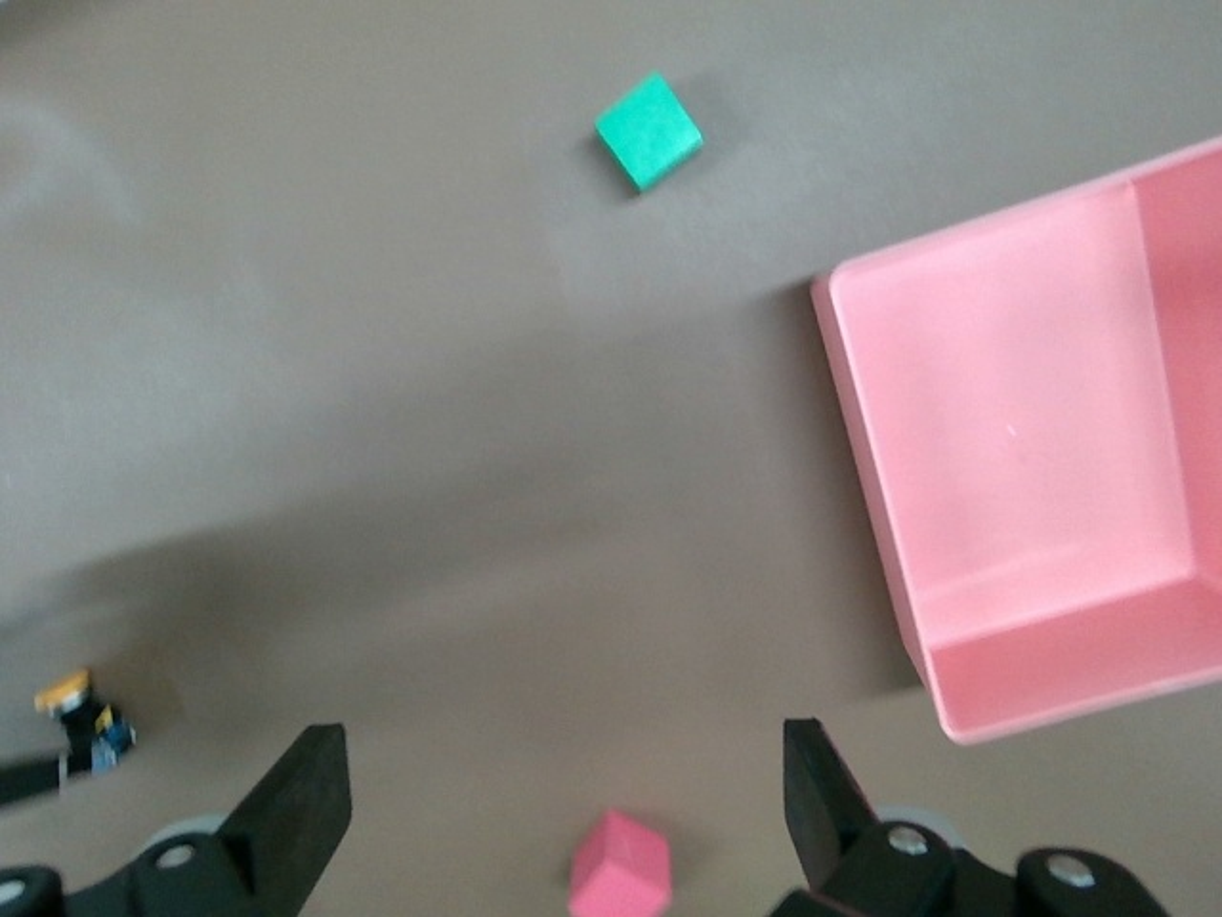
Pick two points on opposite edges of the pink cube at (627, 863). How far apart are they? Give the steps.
Real span ≈ 8.1 cm
Edges: (573, 863), (669, 863)
Span in the image = 669 - 573 = 96 px
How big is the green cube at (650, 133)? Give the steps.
Real span ≈ 5.2 cm
Edges: (625, 98), (675, 168)
Span in the image = √((675 - 625)² + (168 - 98)²) = 86 px
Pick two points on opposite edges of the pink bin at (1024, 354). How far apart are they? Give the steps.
Real span ≈ 32.9 cm
Edges: (1014, 209), (1141, 695)
Span in the image = √((1141 - 1014)² + (695 - 209)²) = 502 px
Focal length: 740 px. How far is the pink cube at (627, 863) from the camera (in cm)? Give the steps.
Distance from the camera = focal length × real span / span in the image = 740 × 8.1 / 96 = 62.4 cm
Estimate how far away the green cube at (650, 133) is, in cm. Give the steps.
Distance from the camera = focal length × real span / span in the image = 740 × 5.2 / 86 = 44.7 cm
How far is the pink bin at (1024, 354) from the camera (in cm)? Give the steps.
Distance from the camera = focal length × real span / span in the image = 740 × 32.9 / 502 = 48.5 cm
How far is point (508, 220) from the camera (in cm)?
51.2
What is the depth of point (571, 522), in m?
0.565
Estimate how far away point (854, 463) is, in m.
0.544
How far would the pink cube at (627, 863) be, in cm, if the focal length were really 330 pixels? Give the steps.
Distance from the camera = focal length × real span / span in the image = 330 × 8.1 / 96 = 27.8 cm
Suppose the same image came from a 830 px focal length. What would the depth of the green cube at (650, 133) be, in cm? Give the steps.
Distance from the camera = focal length × real span / span in the image = 830 × 5.2 / 86 = 50.2 cm
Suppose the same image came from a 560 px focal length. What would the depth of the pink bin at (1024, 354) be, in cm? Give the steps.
Distance from the camera = focal length × real span / span in the image = 560 × 32.9 / 502 = 36.7 cm
